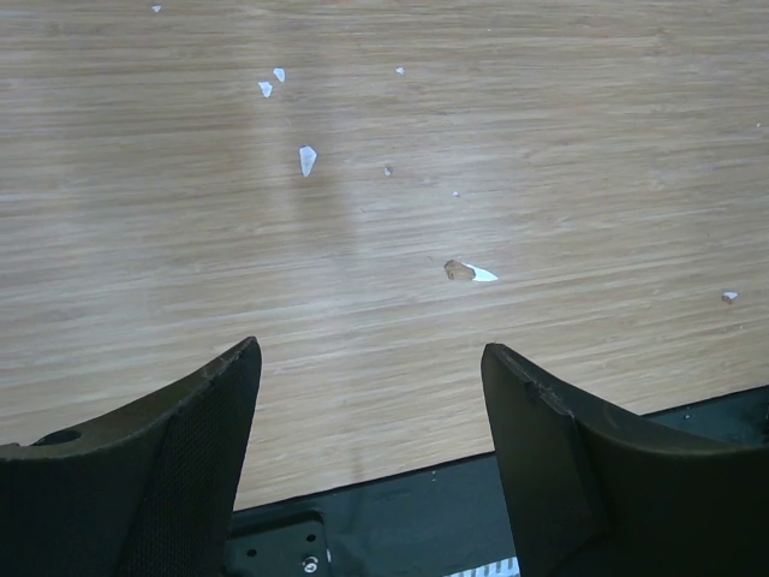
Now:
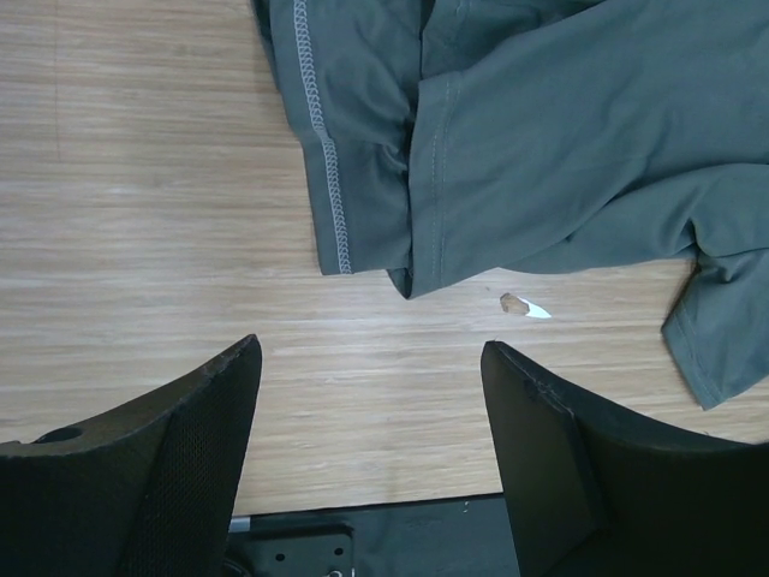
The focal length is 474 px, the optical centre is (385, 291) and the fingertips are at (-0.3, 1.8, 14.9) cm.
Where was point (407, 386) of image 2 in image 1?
[360, 366]
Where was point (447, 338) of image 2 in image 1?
[395, 313]
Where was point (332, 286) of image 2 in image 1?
[267, 274]
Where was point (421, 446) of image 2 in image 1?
[382, 424]
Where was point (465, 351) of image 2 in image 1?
[415, 324]
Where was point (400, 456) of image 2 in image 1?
[362, 436]
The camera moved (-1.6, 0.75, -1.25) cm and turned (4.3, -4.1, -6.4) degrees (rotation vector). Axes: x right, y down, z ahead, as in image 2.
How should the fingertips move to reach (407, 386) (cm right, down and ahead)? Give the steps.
Same point in image 1: (360, 366)
Lens distortion: small
With the camera's turn undone = (360, 366) rotated by (-4.3, 4.1, 6.4) degrees = (383, 401)
Shift in x = 383 - 407 = -24 px
Pixels from centre = 383 - 385 = -2 px
Depth = (focal length * move right - pixels from centre * move ahead) / shift = (474 * (-1.6) - (-2) * (-1.25)) / (-24) = (-758.4 - 2.5) / (-24) = -760.9 / (-24) = 31.7 cm
Right of the camera = (x - centre x) * depth / focal length = (407 - 385) * 31.7 / 474 = 1.5 cm
Down from the camera = (y - centre y) * depth / focal length = (386 - 291) * 31.7 / 474 = 6.4 cm
From the fingertips = (right, down, depth) - fingertips = (1.5, 6.4, 31.7) - (-0.3, 1.8, 14.9) = (1.8, 4.6, 16.8) cm
Between the fingers? no
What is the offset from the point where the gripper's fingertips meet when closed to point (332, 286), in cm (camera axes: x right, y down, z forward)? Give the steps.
Same point in image 1: (267, 274)
Lens distortion: small
With the camera's turn undone = (267, 274) rotated by (-4.3, 4.1, 6.4) degrees = (303, 299)
Shift in x = 303 - 332 = -29 px
Pixels from centre = 303 - 385 = -82 px
Depth = (focal length * move right - pixels from centre * move ahead) / shift = (474 * (-1.6) - (-82) * (-1.25)) / (-29) = (-758.4 - 102.5) / (-29) = -860.9 / (-29) = 29.7 cm
Right of the camera = (x - centre x) * depth / focal length = (332 - 385) * 29.7 / 474 = -3.3 cm
Down from the camera = (y - centre y) * depth / focal length = (286 - 291) * 29.7 / 474 = -0.3 cm
From the fingertips = (right, down, depth) - fingertips = (-3.3, -0.3, 29.7) - (-0.3, 1.8, 14.9) = (-3.0, -2.1, 14.8) cm
Between the fingers? no
